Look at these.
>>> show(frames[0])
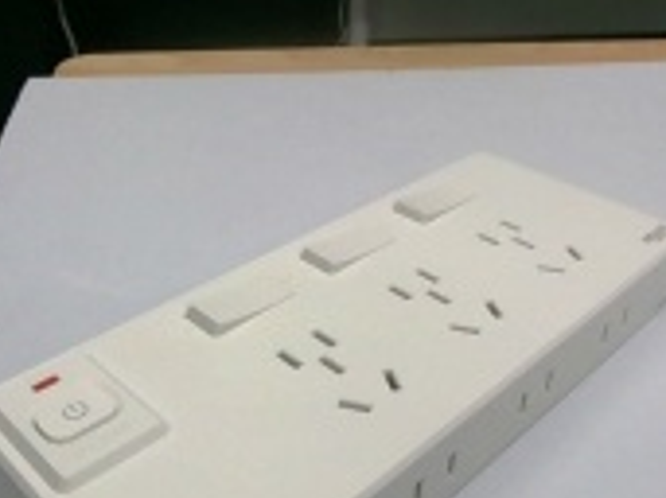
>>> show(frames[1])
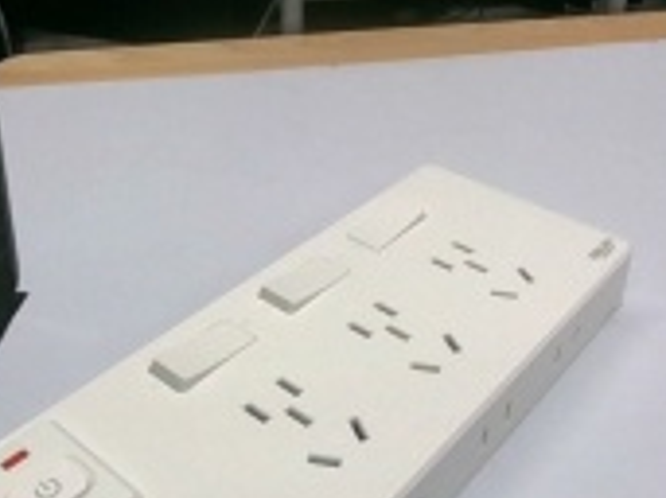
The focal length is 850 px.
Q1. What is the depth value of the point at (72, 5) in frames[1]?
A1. I'd estimate 201.4 cm.

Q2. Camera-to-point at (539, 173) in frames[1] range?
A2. It's about 39.7 cm away.

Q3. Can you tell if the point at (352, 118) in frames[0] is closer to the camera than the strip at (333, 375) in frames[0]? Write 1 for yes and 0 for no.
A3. 0

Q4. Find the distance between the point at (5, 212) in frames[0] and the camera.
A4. Roughly 33.5 cm from the viewpoint.

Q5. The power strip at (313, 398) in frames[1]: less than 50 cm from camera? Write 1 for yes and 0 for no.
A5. 1

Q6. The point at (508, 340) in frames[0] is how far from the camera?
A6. Roughly 23.4 cm.

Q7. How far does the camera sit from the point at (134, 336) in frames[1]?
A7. It's roughly 28.8 cm from the lens.

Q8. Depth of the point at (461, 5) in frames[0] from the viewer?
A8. Estimated at 190.2 cm.

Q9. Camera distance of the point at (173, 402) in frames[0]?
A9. 20.7 cm from the camera.

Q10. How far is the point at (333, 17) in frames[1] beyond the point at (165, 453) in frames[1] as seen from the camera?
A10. Around 175.2 cm deeper.

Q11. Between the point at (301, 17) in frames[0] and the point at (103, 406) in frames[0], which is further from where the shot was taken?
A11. The point at (301, 17) in frames[0] is deeper.

